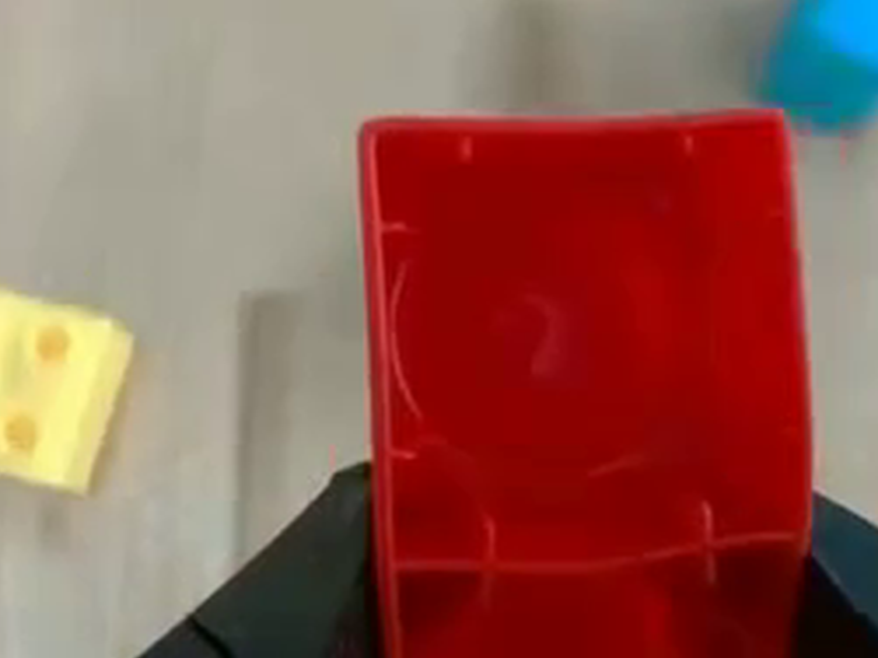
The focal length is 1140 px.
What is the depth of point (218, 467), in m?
0.222
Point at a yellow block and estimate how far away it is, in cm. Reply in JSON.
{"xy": [22, 362], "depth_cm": 20.4}
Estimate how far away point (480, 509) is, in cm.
8.3
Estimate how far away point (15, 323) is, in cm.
20.6
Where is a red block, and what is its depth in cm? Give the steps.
Position in the image: (589, 358)
Edges: (380, 552), (807, 535)
Size in the image = sqrt((807 - 380)**2 + (552 - 535)**2) = 427 px
Real size ~ 3.2 cm
Depth = focal length * real size / size in the image = 1140 * 3.2 / 427 = 8.5 cm
